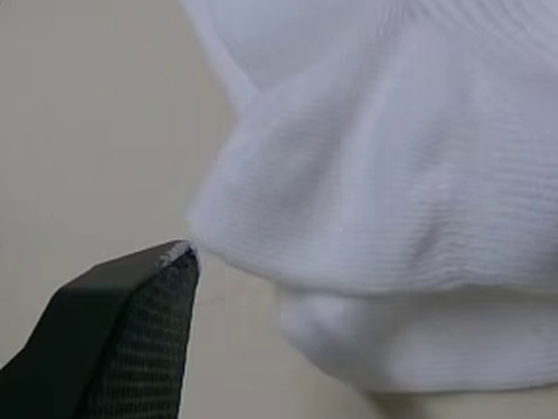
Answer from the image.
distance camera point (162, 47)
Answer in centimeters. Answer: 19.4
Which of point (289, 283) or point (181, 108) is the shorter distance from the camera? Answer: point (289, 283)
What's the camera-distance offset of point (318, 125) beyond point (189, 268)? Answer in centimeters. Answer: 2.4
